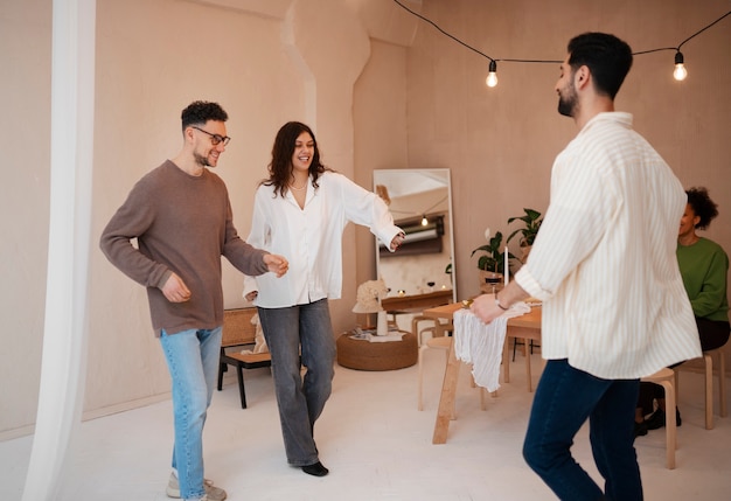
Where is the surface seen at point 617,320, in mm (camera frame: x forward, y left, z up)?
(2018, -722, -201)

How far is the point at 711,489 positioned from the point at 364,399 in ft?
7.76

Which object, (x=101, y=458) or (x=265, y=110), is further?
(x=265, y=110)

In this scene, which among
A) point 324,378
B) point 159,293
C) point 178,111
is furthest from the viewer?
point 178,111

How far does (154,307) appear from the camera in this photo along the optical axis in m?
3.02

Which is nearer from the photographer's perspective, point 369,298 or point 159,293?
point 159,293

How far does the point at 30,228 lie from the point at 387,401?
2593 mm

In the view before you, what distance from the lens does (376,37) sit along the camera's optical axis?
7098mm

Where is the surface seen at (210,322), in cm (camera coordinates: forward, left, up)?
(312, 69, -32)

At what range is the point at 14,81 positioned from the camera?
13.6 feet

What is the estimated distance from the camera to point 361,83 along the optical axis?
23.1 ft

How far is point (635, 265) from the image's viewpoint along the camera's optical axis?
2.01 meters

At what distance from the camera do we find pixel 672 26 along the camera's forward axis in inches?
231

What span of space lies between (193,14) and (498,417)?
3.68 meters

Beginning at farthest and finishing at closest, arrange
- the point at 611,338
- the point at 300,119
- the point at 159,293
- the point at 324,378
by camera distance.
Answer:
the point at 300,119 → the point at 324,378 → the point at 159,293 → the point at 611,338

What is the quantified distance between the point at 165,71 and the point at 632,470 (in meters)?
4.23

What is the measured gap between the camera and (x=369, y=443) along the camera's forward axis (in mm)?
4082

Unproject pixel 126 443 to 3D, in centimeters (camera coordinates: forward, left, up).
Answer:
(423, 144, -116)

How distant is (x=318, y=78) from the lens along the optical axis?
6.25m

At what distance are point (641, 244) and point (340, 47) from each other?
494 centimetres

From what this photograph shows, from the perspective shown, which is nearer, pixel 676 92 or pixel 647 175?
pixel 647 175

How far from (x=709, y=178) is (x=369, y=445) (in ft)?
12.0

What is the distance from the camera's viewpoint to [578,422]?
6.89ft
